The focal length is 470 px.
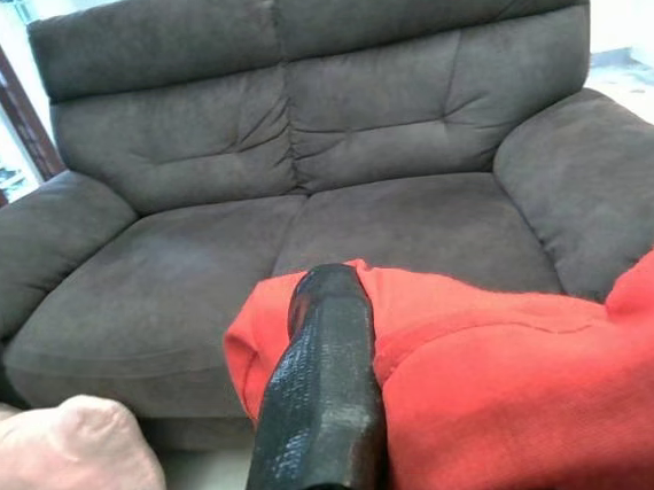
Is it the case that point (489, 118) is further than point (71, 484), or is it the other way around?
point (489, 118)

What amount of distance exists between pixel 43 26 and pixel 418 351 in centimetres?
147.8

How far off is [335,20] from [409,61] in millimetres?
190

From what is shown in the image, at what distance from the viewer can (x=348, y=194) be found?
3.512 feet

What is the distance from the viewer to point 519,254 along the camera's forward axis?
0.755 m

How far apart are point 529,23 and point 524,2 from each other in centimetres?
4.3

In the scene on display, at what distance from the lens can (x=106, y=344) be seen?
2.763ft

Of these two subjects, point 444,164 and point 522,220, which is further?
point 444,164

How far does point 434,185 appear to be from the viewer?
1012 mm

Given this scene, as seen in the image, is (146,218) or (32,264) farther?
(146,218)

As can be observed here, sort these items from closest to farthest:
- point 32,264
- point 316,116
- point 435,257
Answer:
point 435,257 < point 32,264 < point 316,116

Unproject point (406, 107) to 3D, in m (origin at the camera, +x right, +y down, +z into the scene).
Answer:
(0.184, -0.318, 1.069)

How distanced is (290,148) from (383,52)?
0.317 m

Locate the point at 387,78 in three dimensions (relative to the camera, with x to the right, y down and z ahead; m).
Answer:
(0.139, -0.384, 1.068)

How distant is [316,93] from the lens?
1123mm

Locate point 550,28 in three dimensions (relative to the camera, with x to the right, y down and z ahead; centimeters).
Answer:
(48.3, -46.9, 98.8)

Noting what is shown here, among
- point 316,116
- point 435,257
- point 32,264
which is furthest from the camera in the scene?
point 316,116

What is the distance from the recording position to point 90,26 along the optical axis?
1.165 metres

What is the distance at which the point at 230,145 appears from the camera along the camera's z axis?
1.183m

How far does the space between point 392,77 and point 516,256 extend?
0.535 m

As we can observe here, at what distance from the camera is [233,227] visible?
1.018 m

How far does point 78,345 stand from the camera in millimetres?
853

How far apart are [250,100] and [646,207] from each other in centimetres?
88.6
